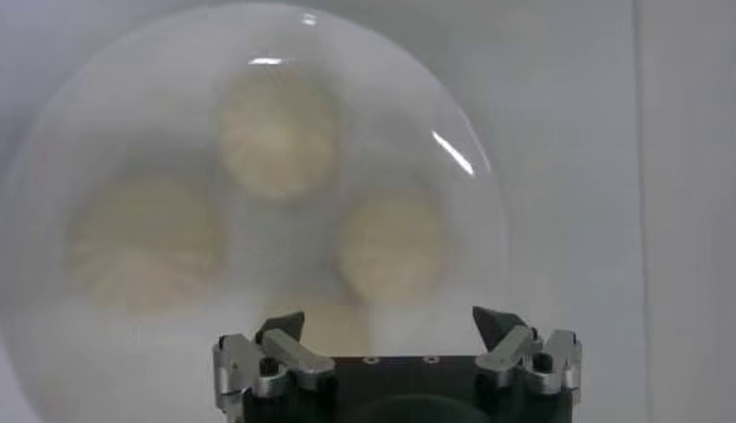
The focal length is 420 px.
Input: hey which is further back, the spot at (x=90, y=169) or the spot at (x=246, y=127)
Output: the spot at (x=246, y=127)
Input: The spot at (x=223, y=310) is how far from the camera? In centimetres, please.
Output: 26.0 cm
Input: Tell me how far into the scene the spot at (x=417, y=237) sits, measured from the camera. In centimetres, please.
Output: 30.9 cm
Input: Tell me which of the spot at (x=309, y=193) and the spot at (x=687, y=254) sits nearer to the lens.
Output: the spot at (x=309, y=193)
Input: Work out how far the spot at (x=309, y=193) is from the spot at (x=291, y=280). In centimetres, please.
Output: 6.0 cm
